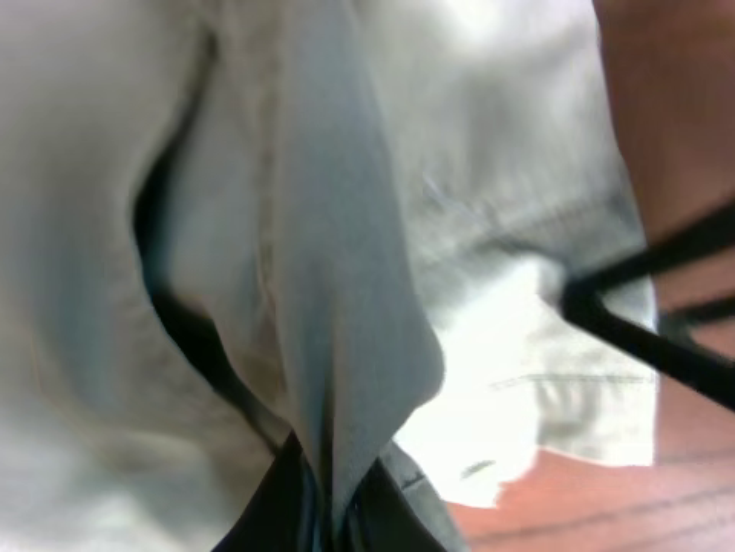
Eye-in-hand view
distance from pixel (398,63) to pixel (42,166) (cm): 13
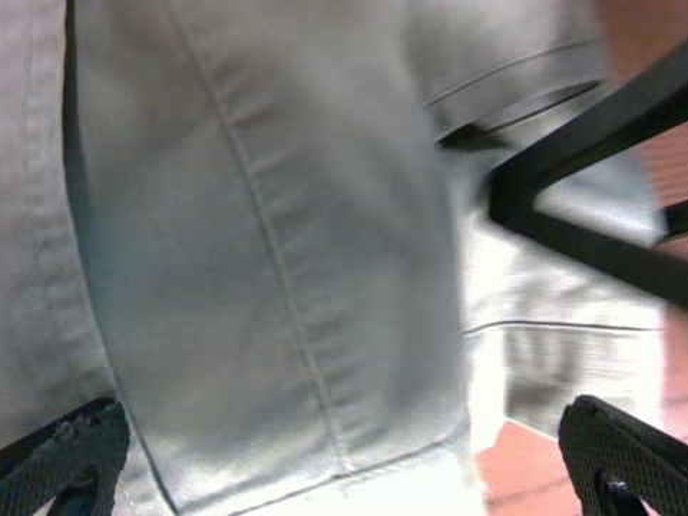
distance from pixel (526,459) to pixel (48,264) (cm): 19
